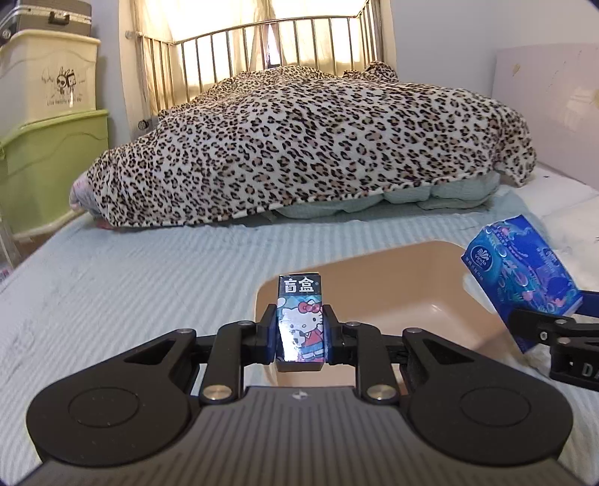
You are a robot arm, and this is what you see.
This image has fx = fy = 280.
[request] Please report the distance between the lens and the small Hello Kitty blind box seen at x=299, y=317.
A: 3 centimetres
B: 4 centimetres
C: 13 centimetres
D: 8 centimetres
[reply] C
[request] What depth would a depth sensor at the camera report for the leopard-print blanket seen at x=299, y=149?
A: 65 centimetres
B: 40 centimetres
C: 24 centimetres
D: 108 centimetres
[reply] A
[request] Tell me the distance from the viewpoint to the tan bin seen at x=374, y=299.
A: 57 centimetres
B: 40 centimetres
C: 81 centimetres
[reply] B
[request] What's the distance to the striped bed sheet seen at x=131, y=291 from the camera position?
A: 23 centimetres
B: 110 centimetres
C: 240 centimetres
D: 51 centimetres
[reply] D
